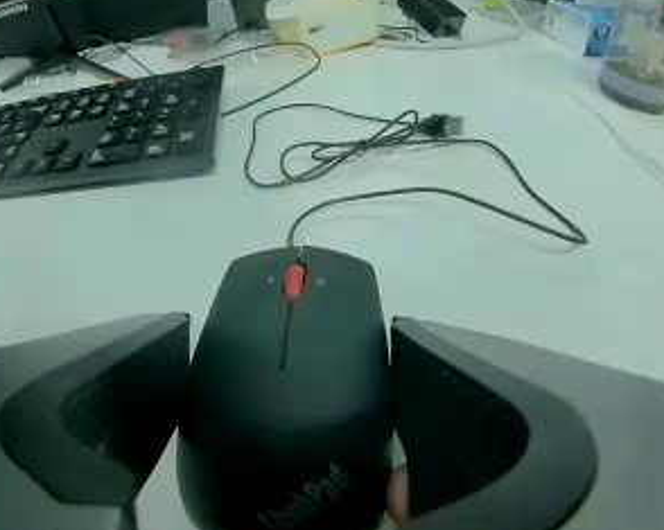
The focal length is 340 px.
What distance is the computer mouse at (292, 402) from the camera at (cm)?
Around 9.4 cm.

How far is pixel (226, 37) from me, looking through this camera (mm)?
Approximately 380 mm.

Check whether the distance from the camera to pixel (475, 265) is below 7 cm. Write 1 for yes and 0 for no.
0

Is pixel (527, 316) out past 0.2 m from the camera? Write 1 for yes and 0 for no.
0

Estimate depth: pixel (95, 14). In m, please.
0.322 m from the camera.

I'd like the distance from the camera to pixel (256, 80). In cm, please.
Depth: 27.5 cm.

